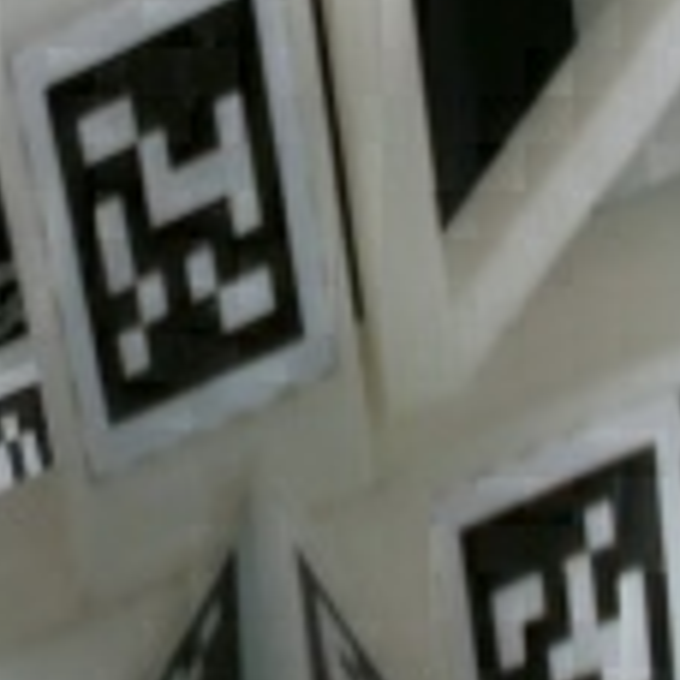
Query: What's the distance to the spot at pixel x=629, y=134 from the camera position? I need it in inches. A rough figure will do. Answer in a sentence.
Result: The spot at pixel x=629, y=134 lies at roughly 4 in from the camera.
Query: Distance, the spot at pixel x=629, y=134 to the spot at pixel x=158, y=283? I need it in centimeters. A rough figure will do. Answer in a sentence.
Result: The estimated distance from the spot at pixel x=158, y=283 to the spot at pixel x=629, y=134 is 5 cm.
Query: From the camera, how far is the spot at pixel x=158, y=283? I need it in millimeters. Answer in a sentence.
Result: From the lens, the spot at pixel x=158, y=283 is about 88 mm away.
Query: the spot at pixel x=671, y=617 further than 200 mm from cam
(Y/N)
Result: N
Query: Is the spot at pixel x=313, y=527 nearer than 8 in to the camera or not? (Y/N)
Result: Y
